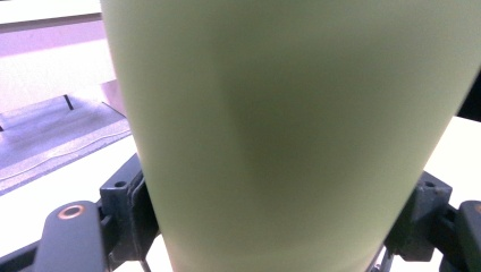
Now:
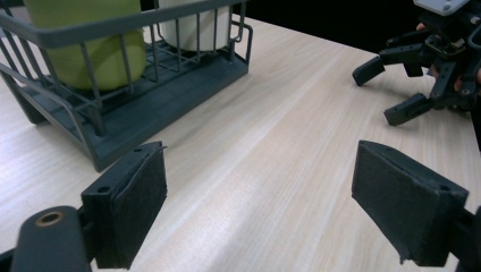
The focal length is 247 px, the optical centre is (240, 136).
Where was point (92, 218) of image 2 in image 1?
on the gripper
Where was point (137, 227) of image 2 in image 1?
on the gripper
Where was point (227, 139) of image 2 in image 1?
out of view
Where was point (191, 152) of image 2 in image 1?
out of view
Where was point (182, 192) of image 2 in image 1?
out of view
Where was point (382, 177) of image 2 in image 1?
on the gripper
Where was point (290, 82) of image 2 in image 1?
hidden
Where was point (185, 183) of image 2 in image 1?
out of view
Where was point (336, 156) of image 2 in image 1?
out of view
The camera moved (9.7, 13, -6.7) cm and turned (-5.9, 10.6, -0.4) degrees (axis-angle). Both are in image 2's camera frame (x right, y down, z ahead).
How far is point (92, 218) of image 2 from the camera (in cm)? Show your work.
Match in image 1: it moves with the camera, so can't triangulate
Estimated depth: about 6.4 cm
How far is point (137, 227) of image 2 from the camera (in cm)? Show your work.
Match in image 1: it moves with the camera, so can't triangulate
Estimated depth: about 7.7 cm
